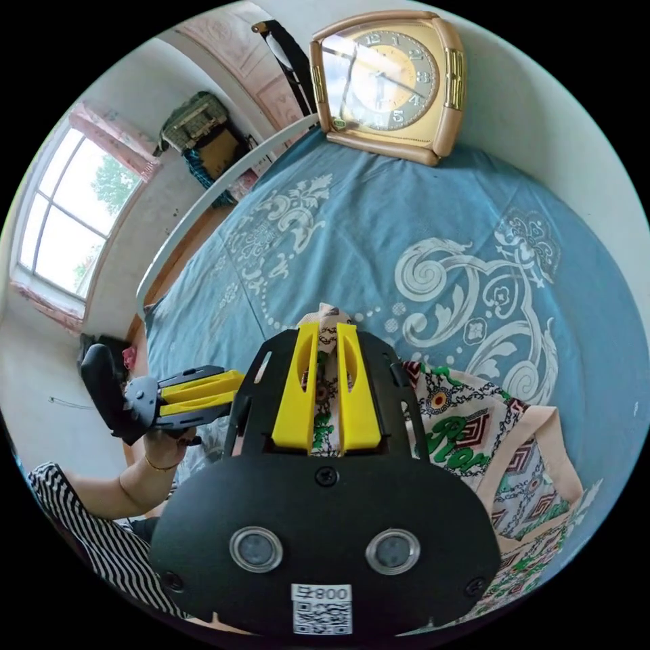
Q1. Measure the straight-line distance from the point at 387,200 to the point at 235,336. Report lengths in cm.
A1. The distance separating the point at 387,200 and the point at 235,336 is roughly 37 cm.

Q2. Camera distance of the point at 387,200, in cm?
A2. From the viewpoint of this photo, the point at 387,200 is 27 cm away.

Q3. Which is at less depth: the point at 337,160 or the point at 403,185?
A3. Comparing the point at 337,160 with the point at 403,185, the nearer to the camera is the point at 403,185.

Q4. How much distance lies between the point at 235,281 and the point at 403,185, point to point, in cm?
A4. Measured point to point, the point at 235,281 and the point at 403,185 are 39 cm apart.

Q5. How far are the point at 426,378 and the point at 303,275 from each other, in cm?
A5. Going straight from the point at 426,378 to the point at 303,275 covers 23 cm.

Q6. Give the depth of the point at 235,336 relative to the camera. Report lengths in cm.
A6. The range from the camera to the point at 235,336 is 34 cm.

